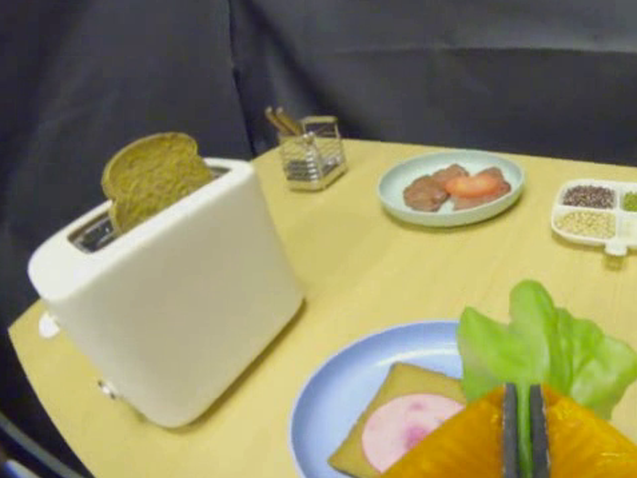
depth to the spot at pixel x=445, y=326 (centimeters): 33.0
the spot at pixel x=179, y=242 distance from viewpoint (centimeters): 30.6
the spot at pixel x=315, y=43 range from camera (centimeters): 92.3
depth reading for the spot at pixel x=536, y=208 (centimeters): 50.7
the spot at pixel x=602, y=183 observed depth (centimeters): 49.1
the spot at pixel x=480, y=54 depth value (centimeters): 70.4
